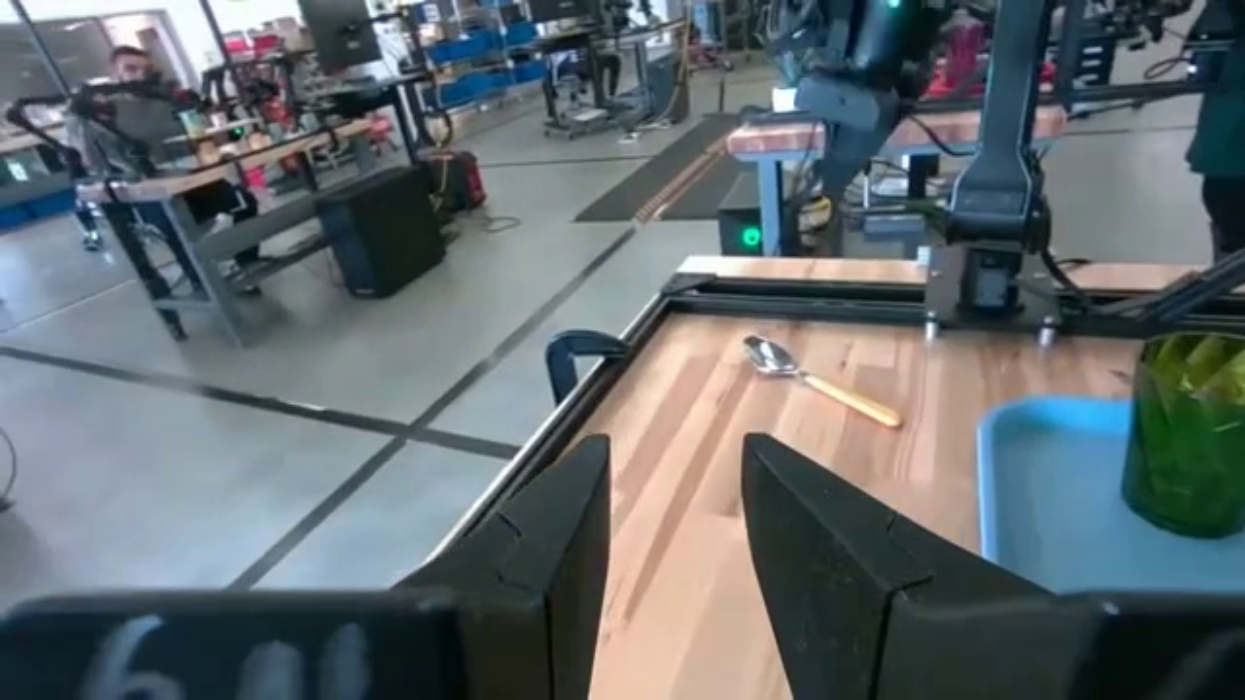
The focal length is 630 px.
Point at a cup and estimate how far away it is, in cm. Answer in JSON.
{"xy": [1181, 489], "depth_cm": 40.1}
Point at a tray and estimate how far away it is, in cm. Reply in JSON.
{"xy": [1065, 535], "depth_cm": 43.2}
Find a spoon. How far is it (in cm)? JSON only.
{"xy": [771, 358], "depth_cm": 68.2}
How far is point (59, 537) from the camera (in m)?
2.05
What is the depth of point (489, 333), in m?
2.89
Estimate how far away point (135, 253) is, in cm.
312.3
